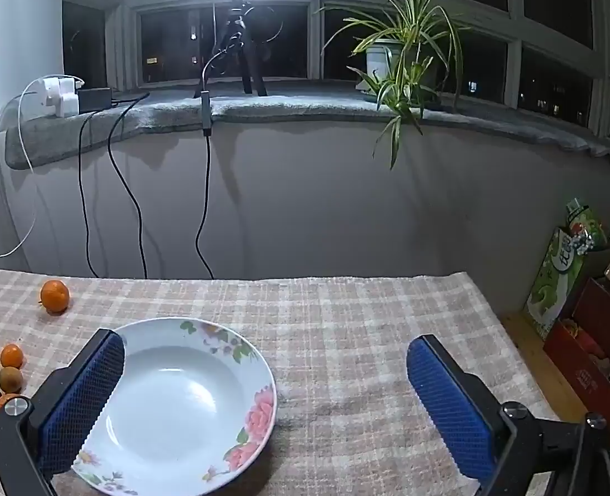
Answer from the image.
**What is the depth value of pixel (514, 362)? Use inches. No need to be exact. Just the number.**
12

**Depth estimate for pixel (484, 74), please. Use inches. No need to be exact. Just the number.**
47

**Tell me how far into the scene pixel (50, 236) sits, measured from the camera. Use inches. No need to be exact. Just the number.**
21

**Which object lies further away from the lens, pixel (205, 455) or pixel (138, 117)?**
pixel (138, 117)

**Tell me: pixel (445, 341) or pixel (388, 267), which is nearer the camera?**
pixel (445, 341)

**How far are pixel (50, 236) and pixel (138, 117) from each other? Use inches. No need to be exact. Just the number.**
13

